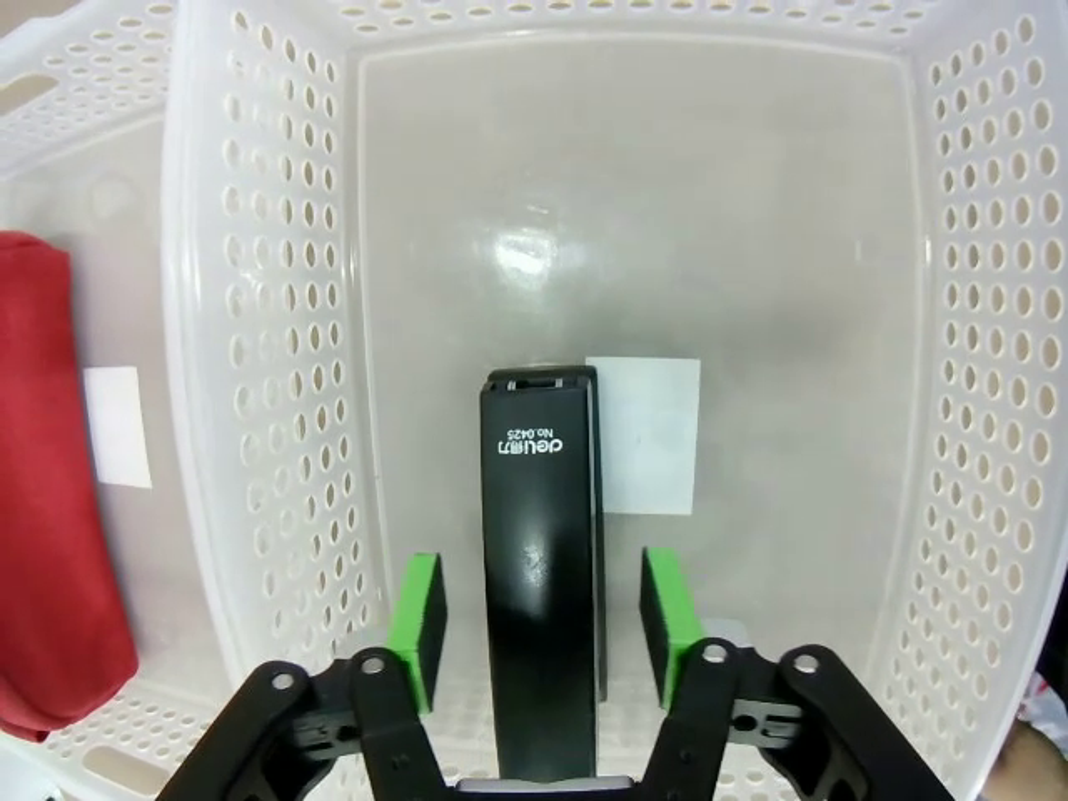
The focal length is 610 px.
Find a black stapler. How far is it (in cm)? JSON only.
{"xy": [538, 569], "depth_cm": 14.9}
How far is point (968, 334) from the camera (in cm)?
14.2
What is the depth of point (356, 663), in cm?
10.1
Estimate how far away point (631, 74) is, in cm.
16.4
